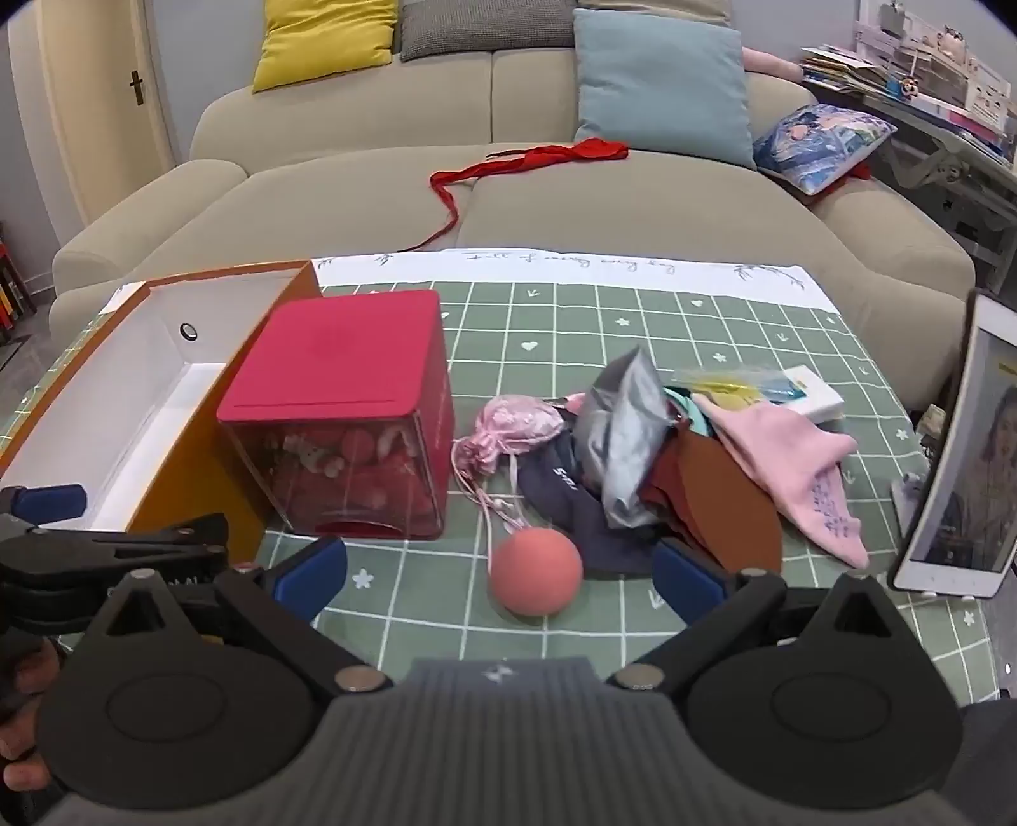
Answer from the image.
1. Viewed upside down, would the red lid look higher in the photo than the coral ball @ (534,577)?
No.
2. When pixel columns are numbered from the left, which object has the smaller column index, the red lid or the coral ball?
The red lid.
3. Suppose the camera were aimed squarely at the red lid. Which way, right or left, should it pan to center the coral ball?
Right.
4. If you swept your gaze across the photo from one side edge to the other, which edge, left or right, should you start from to reach the brown cloth @ (700,488) as late as possible?
Left.
5. If the robot grabbed at the view's centre and missed the brown cloth @ (700,488), on which side of the brown cloth @ (700,488) did that attempt land, left or right?
Left.
